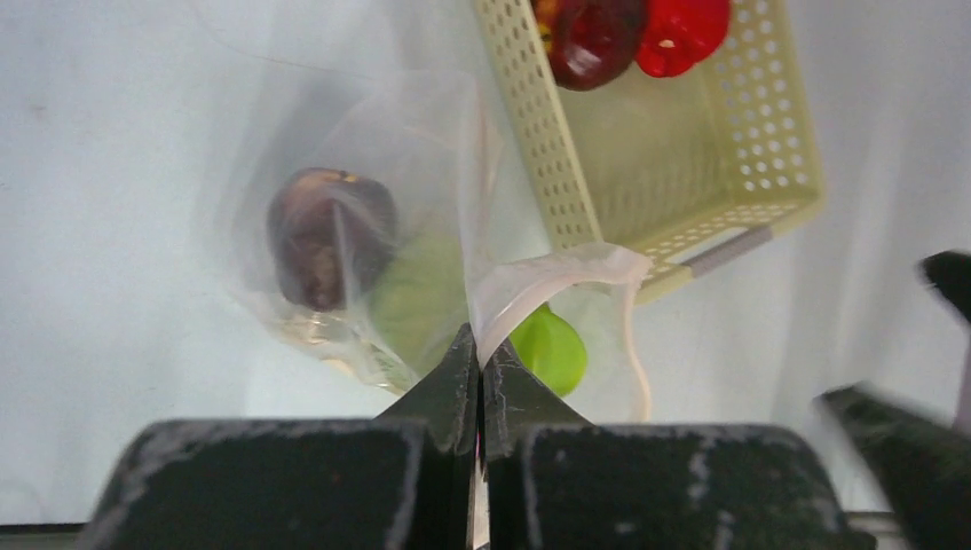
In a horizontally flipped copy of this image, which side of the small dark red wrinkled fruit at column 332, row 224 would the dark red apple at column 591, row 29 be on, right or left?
left
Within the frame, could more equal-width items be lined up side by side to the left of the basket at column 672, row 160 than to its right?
yes
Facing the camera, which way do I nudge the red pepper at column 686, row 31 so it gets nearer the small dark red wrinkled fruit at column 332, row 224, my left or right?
right
